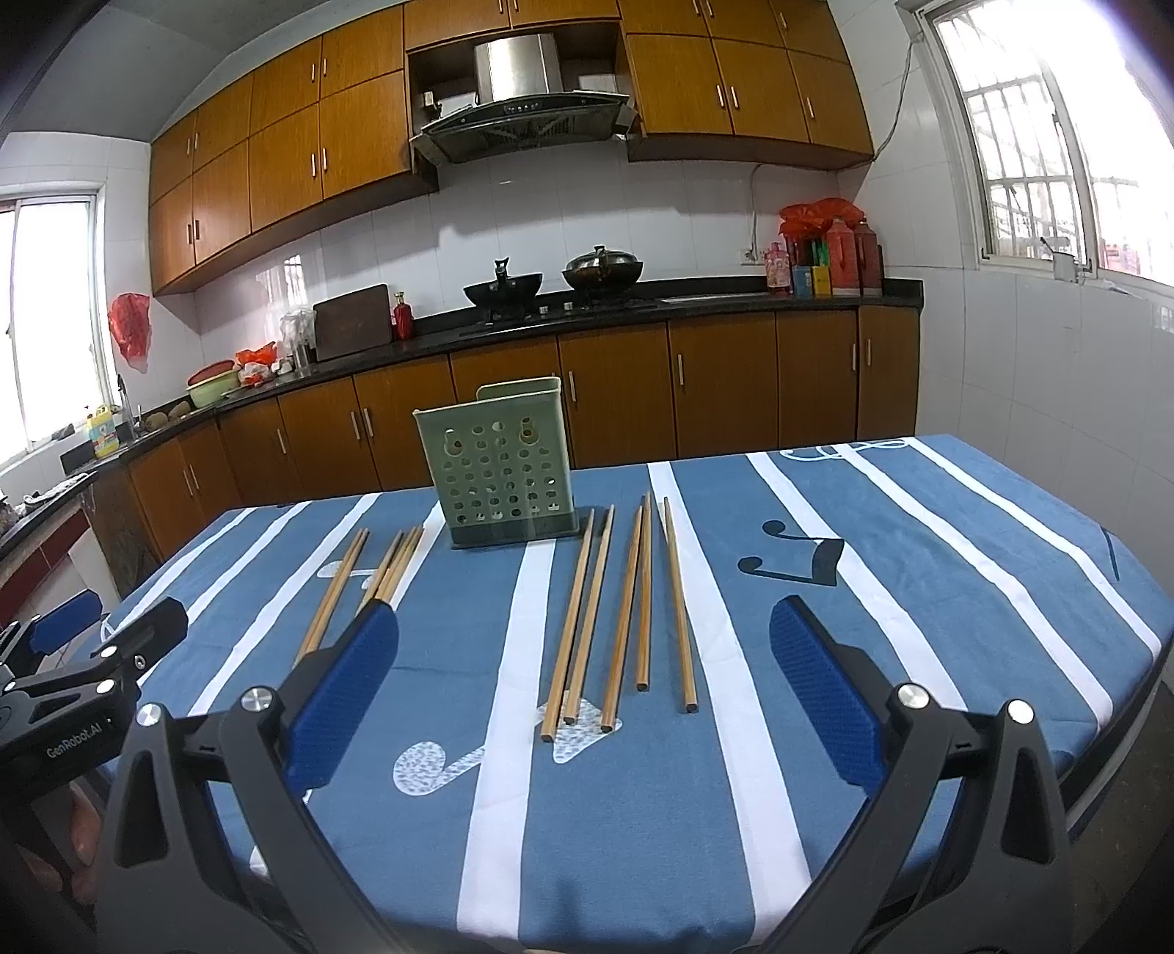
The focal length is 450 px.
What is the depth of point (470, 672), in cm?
28.0
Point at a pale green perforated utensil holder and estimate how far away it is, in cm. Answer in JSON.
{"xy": [495, 452], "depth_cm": 39.9}
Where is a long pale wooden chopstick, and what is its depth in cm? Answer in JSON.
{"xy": [585, 548], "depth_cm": 40.2}
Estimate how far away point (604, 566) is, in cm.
38.1
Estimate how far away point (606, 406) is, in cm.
157.8
